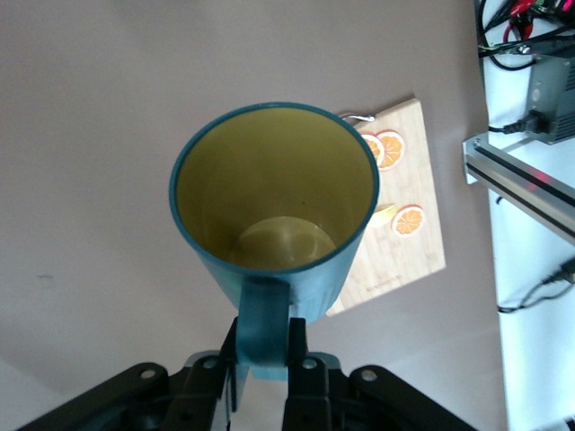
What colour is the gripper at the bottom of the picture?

The gripper is black.

Please work out how wide the cup at pixel (274, 206) is.

6.9 cm

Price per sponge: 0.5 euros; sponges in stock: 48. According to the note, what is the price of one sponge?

0.5 euros

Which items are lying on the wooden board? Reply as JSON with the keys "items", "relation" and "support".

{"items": "orange slices", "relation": "on", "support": "wooden board"}

how long is the cup at pixel (274, 206) actually, not in the image

9.7 cm

So how far away from us is the cup at pixel (274, 206) in this picture?

19.5 cm

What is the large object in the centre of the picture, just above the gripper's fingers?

A blue mug

